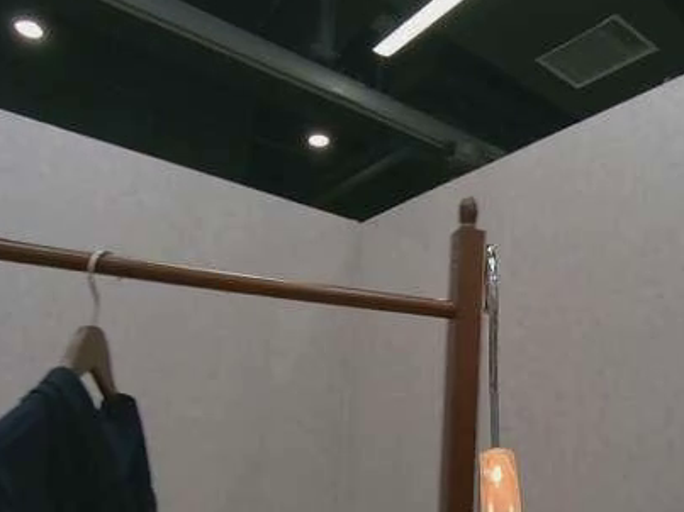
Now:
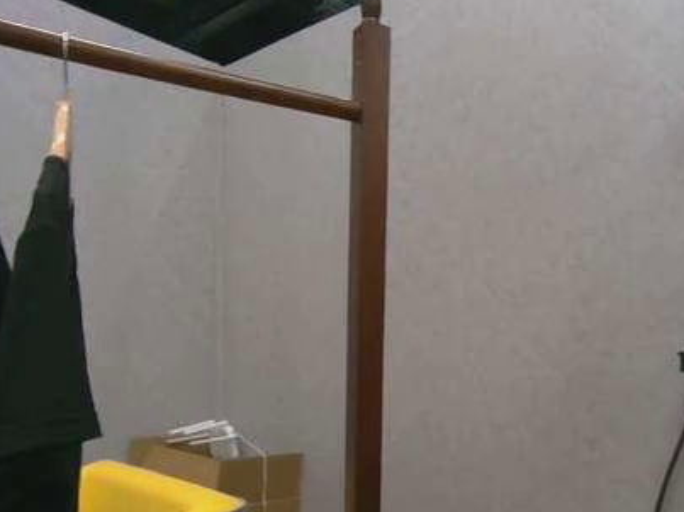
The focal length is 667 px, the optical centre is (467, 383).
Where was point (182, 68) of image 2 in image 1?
[292, 285]
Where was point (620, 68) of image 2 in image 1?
out of view
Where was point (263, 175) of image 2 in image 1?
[391, 319]
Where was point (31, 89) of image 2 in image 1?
[199, 254]
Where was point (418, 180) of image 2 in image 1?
[532, 329]
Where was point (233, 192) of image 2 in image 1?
[363, 334]
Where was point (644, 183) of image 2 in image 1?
out of view
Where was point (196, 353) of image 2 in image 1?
[321, 485]
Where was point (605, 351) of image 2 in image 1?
out of view
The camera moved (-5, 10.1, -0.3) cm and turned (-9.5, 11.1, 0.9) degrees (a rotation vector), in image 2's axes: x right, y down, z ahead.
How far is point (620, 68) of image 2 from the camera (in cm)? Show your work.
Match in image 1: out of view, so can't triangulate
Estimated depth ≈ 150.6 cm
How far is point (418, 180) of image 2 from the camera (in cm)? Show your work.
Match in image 1: (532, 329)
Lens distortion: small
Without the rotation = (532, 329) rotated by (9.5, -11.1, -0.9) degrees = (400, 215)
Parallax in y = 215 - 180 = 35 px
Pixels from centre = 215 - 383 = -168 px
Depth = (focal length * move down - pixels from centre * move ahead) / parallax = (667 * 10.1 - (-168) * (-0.3)) / 35 = (6736.7 - 50.4) / 35 = 6686.3 / 35 = 191.0 cm
